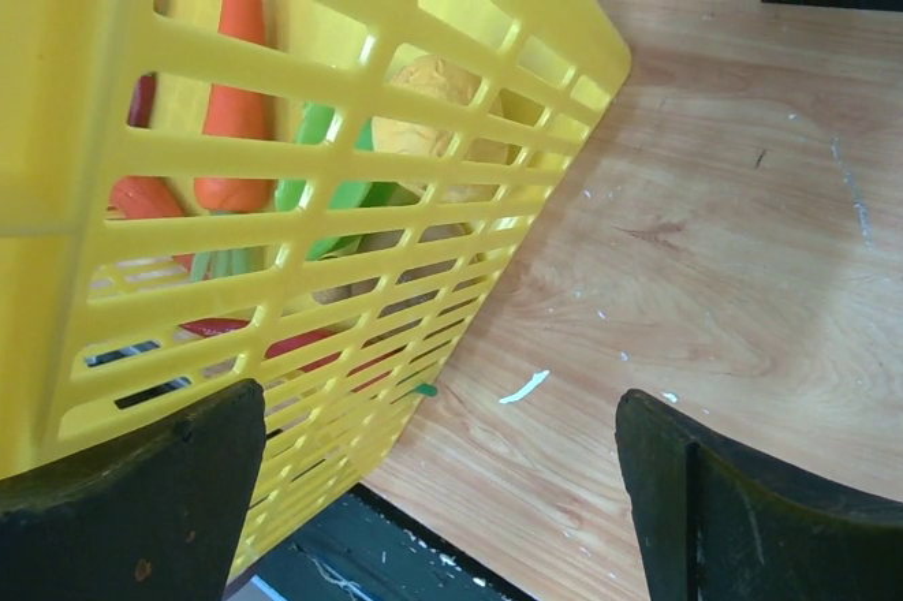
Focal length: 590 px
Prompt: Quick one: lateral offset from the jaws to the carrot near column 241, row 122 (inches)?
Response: 4.8 inches left

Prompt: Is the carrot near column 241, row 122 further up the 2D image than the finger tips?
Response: Yes

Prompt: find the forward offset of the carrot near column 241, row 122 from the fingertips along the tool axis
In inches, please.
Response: About 8.7 inches

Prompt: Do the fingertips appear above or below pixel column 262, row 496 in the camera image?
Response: Above

